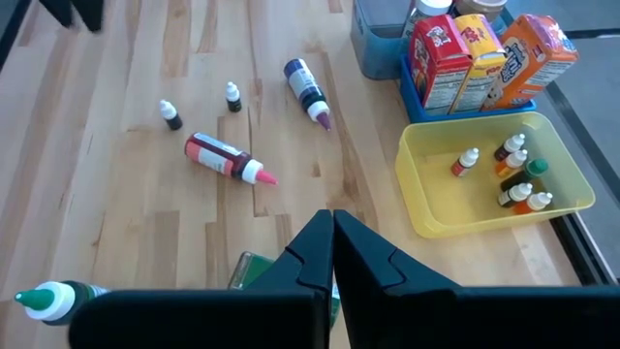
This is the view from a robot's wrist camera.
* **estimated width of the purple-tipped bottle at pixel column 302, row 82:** 3.3 centimetres
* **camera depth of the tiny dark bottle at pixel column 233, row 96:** 41.9 centimetres
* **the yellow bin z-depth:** 38.7 centimetres
